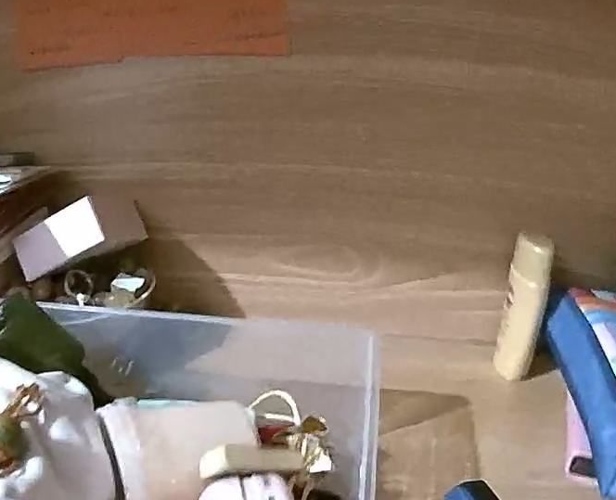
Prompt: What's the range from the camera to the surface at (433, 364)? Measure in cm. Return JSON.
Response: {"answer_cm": 41.1}

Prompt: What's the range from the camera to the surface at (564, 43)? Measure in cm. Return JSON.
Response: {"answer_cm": 35.1}

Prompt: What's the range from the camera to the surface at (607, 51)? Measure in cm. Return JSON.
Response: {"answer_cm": 34.8}

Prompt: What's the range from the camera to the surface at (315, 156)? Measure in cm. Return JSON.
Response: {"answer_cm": 40.1}

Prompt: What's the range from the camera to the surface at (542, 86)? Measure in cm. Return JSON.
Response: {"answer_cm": 36.4}

